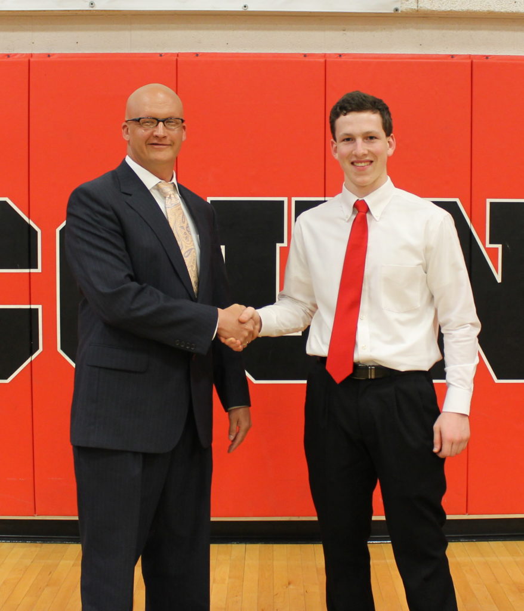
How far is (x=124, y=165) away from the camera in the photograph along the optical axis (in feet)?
6.23

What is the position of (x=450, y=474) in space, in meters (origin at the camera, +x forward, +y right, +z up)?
(2.96, 0.87, -0.78)

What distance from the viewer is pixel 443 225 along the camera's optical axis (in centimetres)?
183

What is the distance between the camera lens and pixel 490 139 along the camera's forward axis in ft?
9.42

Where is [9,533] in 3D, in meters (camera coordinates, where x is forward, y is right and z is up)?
(3.01, -1.19, -1.08)

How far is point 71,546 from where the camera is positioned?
2.94 m

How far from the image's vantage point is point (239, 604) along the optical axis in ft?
8.05

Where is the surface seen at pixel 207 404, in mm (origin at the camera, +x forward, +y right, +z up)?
(1947, -165, -303)

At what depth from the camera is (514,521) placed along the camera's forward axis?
9.82 ft

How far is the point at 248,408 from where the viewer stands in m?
2.11

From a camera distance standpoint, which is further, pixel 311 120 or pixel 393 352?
pixel 311 120

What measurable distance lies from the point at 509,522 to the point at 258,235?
5.85 feet

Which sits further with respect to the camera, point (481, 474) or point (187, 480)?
point (481, 474)

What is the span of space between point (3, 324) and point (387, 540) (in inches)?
80.2

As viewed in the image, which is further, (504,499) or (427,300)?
(504,499)

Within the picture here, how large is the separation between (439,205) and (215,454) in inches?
60.4

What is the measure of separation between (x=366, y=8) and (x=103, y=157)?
4.47ft

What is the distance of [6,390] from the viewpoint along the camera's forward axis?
9.61 feet

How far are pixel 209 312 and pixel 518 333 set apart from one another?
1735mm

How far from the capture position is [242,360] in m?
2.07

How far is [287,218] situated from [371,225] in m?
1.05
